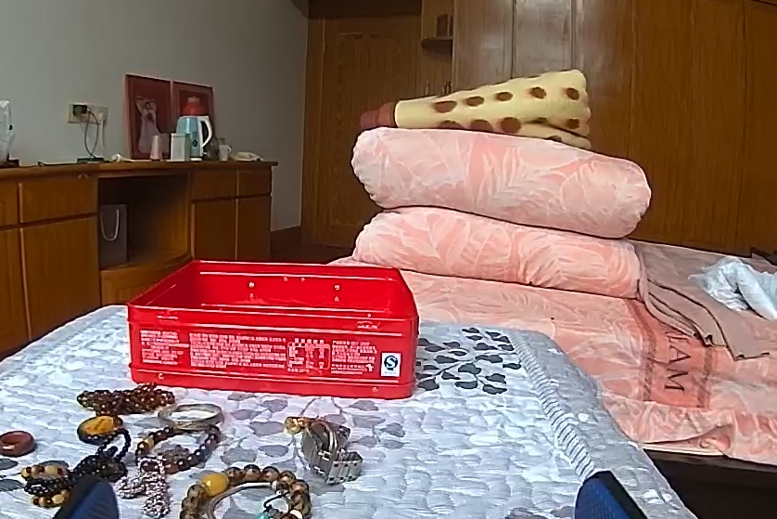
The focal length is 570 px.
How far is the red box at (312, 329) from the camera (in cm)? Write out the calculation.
Actual size ≈ 23.7 cm
Opposite edges: (129, 322), (416, 334)
Apparent size = √((416 − 129)² + (334 − 322)²) = 287 px
Depth = focal length × actual size ÷ apparent size = 570 × 23.7 ÷ 287 = 47.1 cm
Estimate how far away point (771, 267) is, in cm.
177.8
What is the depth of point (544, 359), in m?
0.566
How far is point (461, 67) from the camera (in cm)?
340.3
